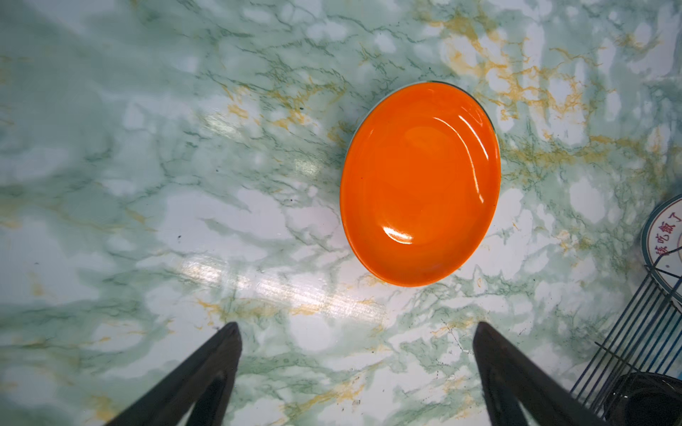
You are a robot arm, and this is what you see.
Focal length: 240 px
- Determine the lateral and vertical displacement of the end effector required to align it with the orange plate near <420, 181> in the gripper's frame.
- right 2.4 inches; up 0.2 inches
- How far does the hand have to reach forward to get level with the orange plate near <420, 181>?
- 5.3 inches
